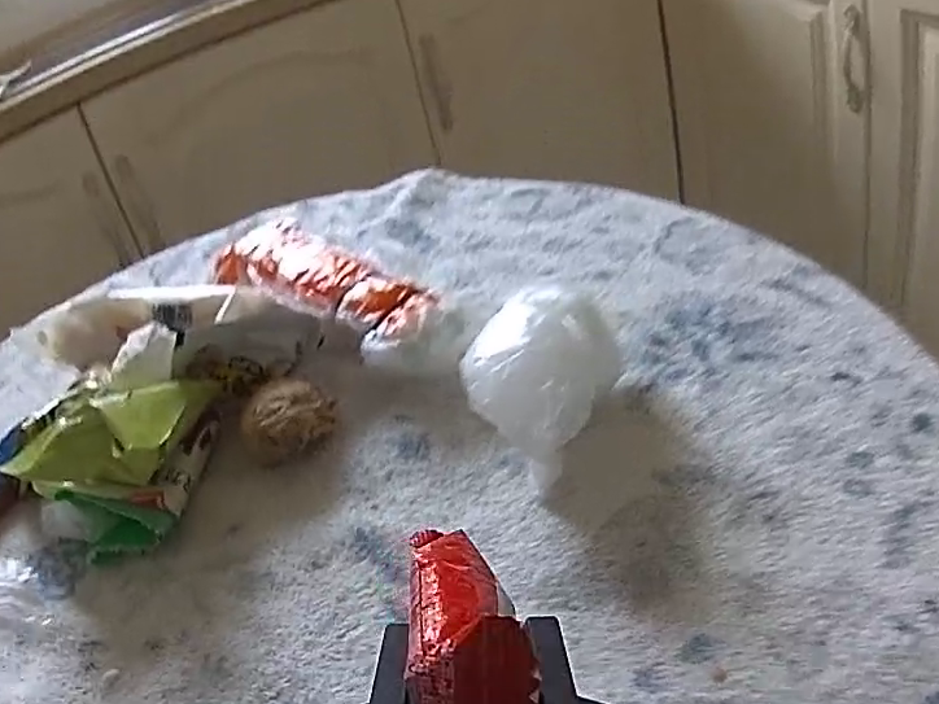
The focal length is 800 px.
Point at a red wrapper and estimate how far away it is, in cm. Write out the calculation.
Location: (468, 650)
Edge pixels: (410, 693), (537, 688)
Size in pixels = sqrt((537 - 410)^2 + (693 - 688)^2) = 127 px
Actual size ≈ 1.6 cm
Depth = focal length * actual size / size in pixels = 800 * 1.6 / 127 = 10.1 cm
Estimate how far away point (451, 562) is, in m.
0.11
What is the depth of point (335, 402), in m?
0.30
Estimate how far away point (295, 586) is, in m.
0.24
